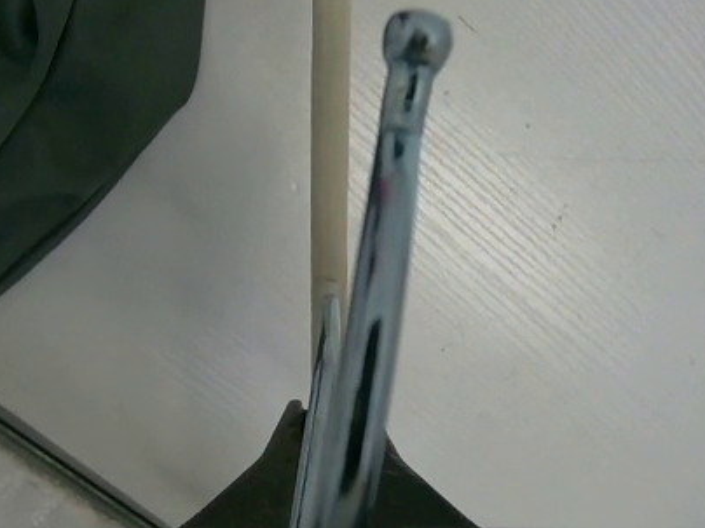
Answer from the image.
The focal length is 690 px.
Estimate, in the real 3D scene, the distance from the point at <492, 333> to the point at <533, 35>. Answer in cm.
13.4 cm

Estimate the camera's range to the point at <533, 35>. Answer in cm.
30.5 cm

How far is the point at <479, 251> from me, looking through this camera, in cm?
32.0 cm

